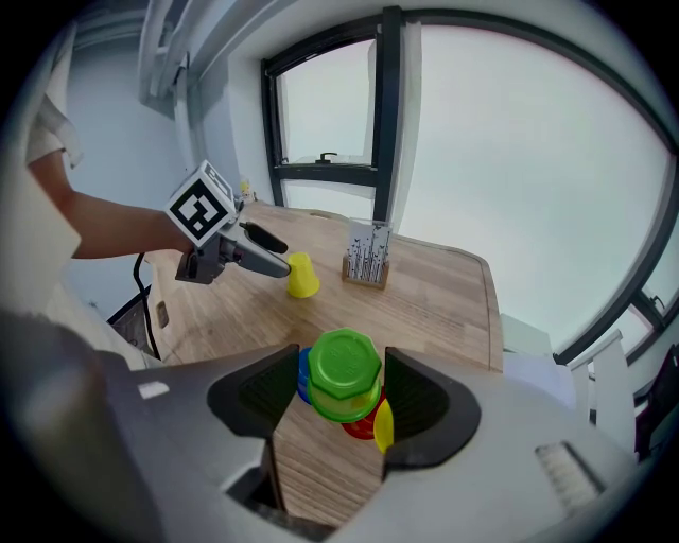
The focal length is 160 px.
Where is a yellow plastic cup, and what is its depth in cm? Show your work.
Pixel: (302, 281)
Opposite edges: (303, 252), (303, 297)
Apparent span = 297 - 252 = 45 px
Actual span ~ 9.5 cm
Distance from the camera = focal length * actual span / apparent span = 160 * 9.5 / 45 = 33.8 cm
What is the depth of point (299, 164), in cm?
100.8
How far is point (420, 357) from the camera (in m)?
0.070
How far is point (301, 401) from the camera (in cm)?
18.6
